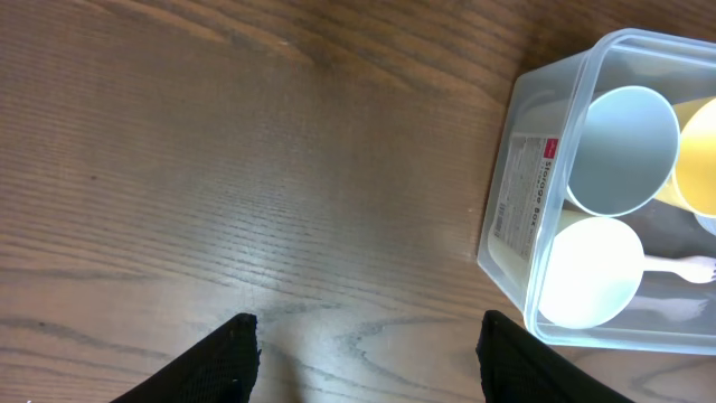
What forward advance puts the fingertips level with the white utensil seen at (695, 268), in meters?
0.203
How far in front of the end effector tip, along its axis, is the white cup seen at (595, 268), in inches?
4.6
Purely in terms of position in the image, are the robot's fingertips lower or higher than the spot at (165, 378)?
Higher.
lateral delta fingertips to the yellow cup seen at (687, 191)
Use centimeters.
right: 20.7
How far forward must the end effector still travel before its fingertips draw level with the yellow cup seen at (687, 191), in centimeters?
13.7
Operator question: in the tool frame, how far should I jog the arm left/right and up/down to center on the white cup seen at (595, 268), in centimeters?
right: 14.9, down: 6.6
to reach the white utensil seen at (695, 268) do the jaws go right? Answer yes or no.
Yes.
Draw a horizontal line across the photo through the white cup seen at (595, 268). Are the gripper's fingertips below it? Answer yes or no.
Yes.
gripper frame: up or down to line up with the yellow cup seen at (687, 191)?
down
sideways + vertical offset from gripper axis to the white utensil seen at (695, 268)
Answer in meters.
right: 0.310, down: 0.130
